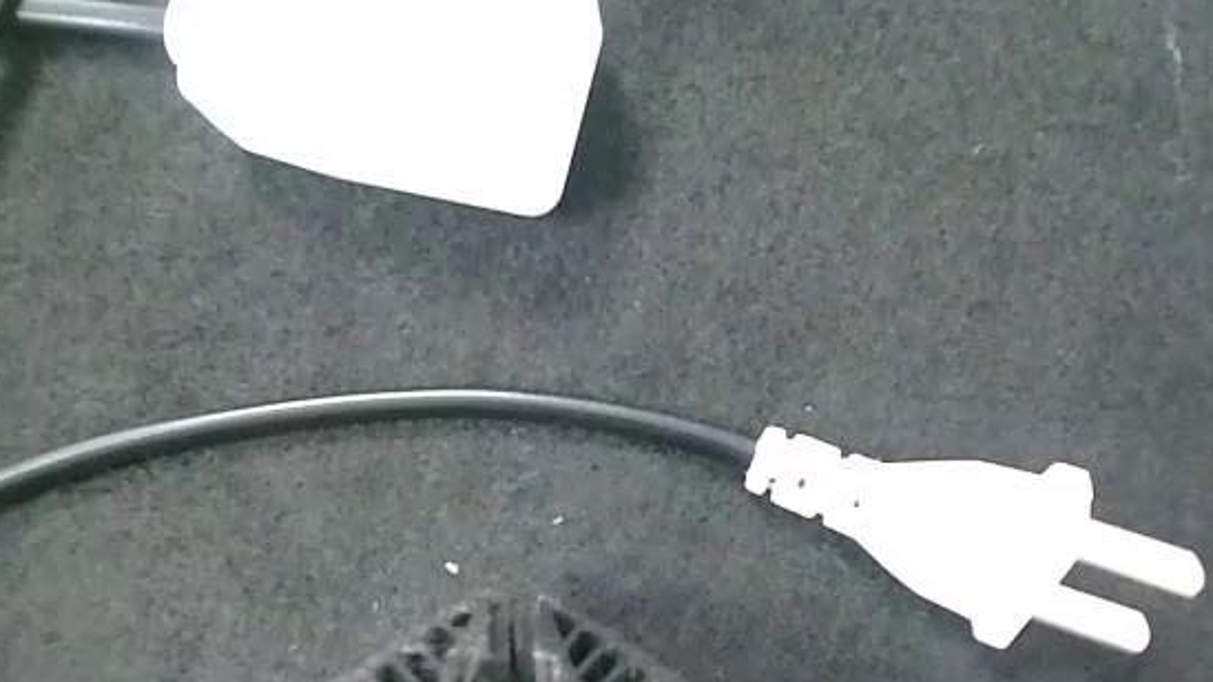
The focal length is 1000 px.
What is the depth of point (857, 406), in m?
0.132
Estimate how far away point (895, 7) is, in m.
0.135
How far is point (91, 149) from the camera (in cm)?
13.8
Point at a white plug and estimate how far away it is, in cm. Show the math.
Position in the image: (983, 539)
Edges: (964, 616), (983, 462)
Apparent size = √((983 - 964)² + (616 - 462)²) = 155 px
Actual size ≈ 2.0 cm
Distance = focal length · actual size / apparent size = 1000 · 2.0 / 155 = 12.9 cm
